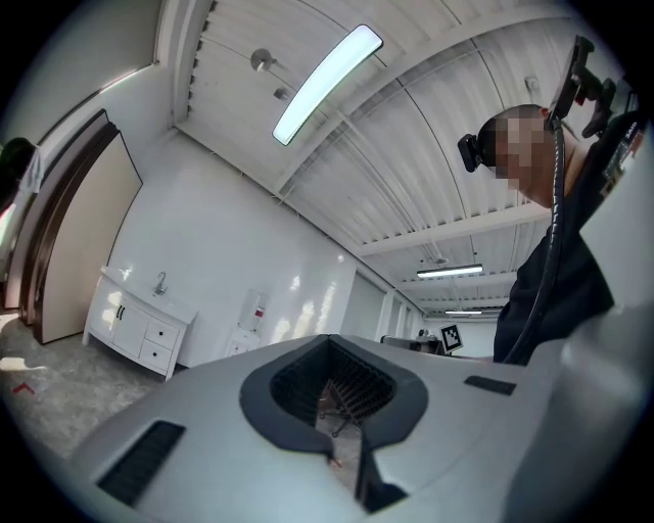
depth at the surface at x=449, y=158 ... 1.17 m
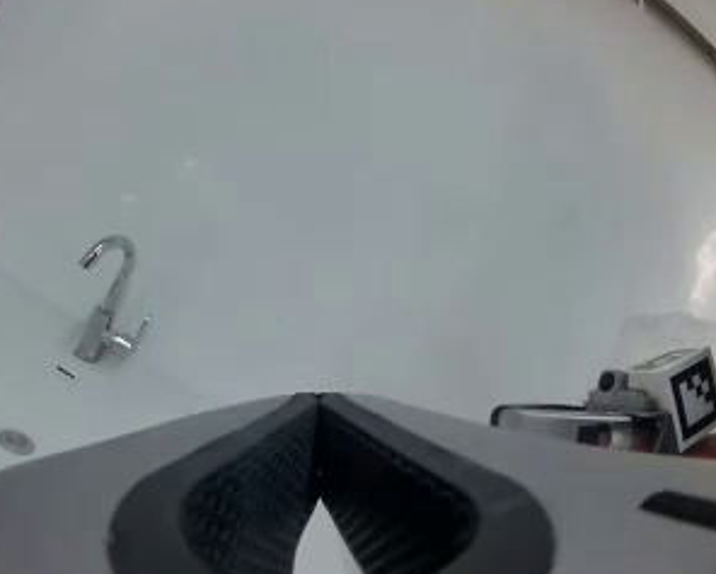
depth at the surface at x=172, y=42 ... 0.73 m
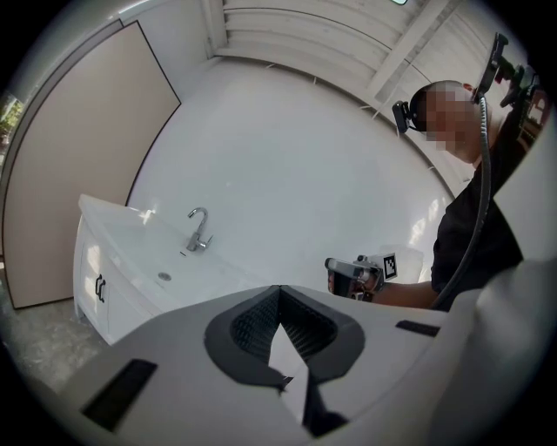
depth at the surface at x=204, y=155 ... 0.83 m
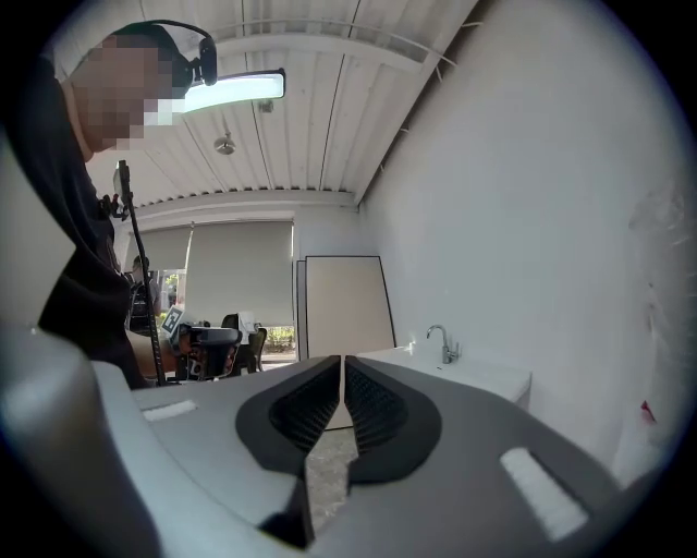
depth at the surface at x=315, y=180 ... 2.19 m
